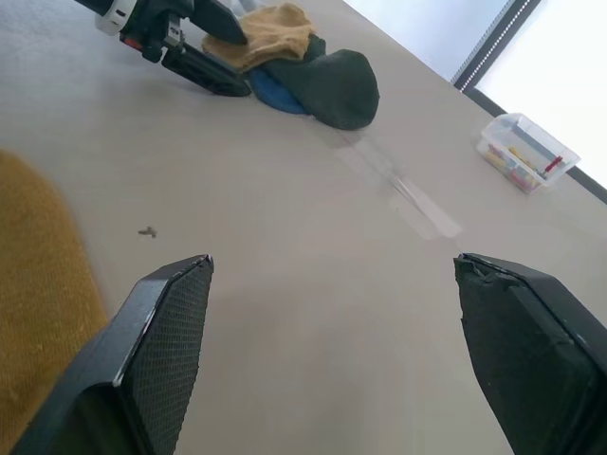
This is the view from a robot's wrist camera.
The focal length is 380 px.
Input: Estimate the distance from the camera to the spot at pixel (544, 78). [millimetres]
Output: It's about 700 millimeters away.
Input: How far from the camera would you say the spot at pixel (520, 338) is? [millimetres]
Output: The depth is 69 millimeters.
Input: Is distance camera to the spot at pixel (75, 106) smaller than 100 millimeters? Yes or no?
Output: No
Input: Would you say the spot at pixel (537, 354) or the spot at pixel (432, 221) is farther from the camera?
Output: It's the spot at pixel (432, 221).
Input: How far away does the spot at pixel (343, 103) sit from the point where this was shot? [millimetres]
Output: Estimated at 348 millimeters.
